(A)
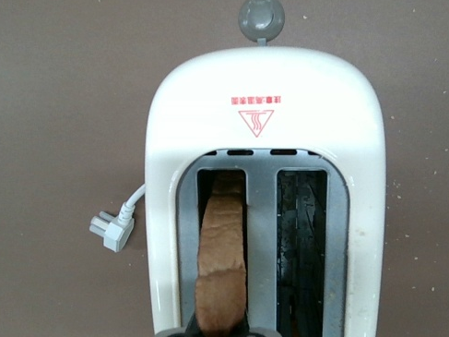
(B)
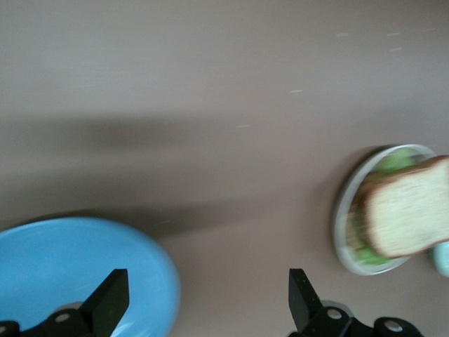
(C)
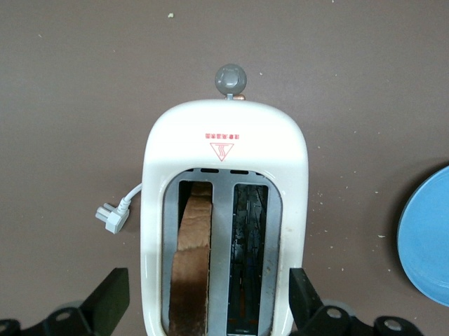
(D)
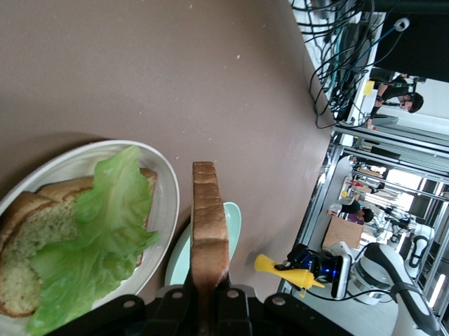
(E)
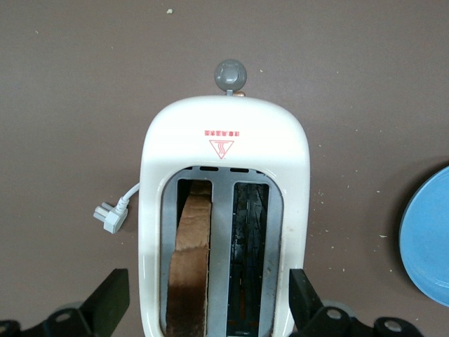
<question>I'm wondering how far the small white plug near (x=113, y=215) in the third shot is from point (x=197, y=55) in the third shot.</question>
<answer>23.1 centimeters</answer>
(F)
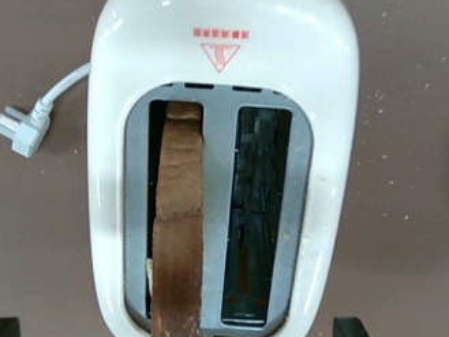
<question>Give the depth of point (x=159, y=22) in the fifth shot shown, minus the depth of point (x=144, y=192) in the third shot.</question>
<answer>12.8 centimeters</answer>
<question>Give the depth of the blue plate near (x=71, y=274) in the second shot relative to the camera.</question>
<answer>26.1 centimeters</answer>
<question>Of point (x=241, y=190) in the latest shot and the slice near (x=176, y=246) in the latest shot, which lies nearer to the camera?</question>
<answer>the slice near (x=176, y=246) in the latest shot</answer>
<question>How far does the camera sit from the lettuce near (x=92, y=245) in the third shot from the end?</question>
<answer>22.7 centimeters</answer>
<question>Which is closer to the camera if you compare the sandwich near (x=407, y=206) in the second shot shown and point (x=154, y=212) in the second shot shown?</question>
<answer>point (x=154, y=212) in the second shot shown</answer>
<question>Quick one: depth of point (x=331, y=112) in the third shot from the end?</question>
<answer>114.6 centimeters</answer>
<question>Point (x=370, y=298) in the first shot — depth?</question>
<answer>18.2 centimeters</answer>
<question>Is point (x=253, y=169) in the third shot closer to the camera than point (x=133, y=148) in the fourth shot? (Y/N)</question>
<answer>Y</answer>
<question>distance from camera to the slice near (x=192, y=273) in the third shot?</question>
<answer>14.0 centimeters</answer>
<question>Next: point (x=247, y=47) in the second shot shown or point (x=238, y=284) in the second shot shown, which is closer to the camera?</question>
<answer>point (x=247, y=47) in the second shot shown</answer>
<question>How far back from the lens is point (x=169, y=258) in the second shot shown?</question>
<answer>30.0 centimeters</answer>
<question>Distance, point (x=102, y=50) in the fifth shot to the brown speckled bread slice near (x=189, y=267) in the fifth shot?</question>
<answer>31.6 centimeters</answer>
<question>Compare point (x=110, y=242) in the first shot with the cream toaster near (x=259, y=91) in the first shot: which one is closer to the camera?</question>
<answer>the cream toaster near (x=259, y=91) in the first shot</answer>
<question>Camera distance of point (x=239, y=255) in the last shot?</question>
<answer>29.4 centimeters</answer>
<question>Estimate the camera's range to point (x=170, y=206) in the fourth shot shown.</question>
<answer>33.5 centimeters</answer>
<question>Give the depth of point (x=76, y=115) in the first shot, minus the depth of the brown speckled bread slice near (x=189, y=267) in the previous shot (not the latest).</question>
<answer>21.8 centimeters</answer>
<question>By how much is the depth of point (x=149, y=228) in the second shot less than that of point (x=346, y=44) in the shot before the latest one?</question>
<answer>4.3 centimeters</answer>
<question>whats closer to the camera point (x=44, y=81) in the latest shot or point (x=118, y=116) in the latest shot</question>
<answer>point (x=118, y=116) in the latest shot</answer>
